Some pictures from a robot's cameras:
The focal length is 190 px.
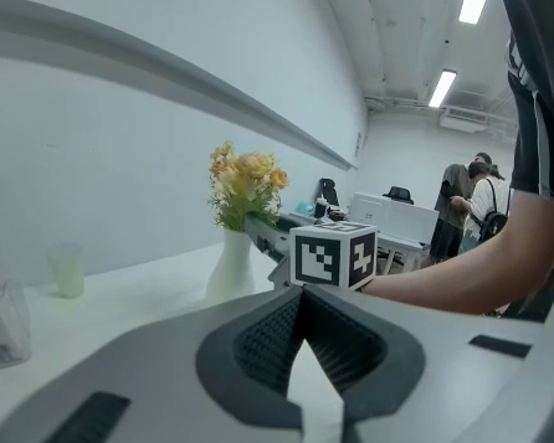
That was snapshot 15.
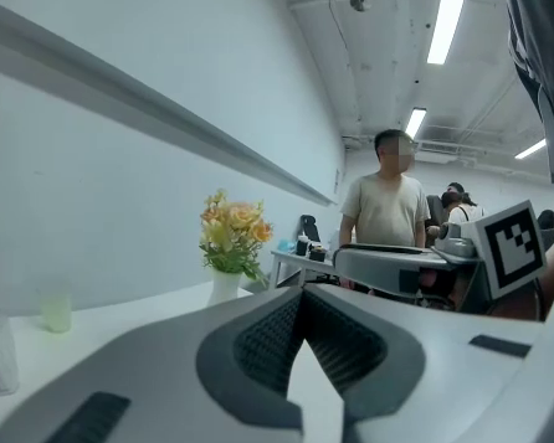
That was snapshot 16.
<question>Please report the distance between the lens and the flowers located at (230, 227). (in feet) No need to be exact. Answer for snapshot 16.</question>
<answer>1 ft</answer>
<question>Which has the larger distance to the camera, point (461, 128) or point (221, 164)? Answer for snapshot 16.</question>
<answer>point (461, 128)</answer>
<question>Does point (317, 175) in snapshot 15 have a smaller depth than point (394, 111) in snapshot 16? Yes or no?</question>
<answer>yes</answer>
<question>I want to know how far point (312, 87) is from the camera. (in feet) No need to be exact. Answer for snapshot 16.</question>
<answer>7 ft</answer>
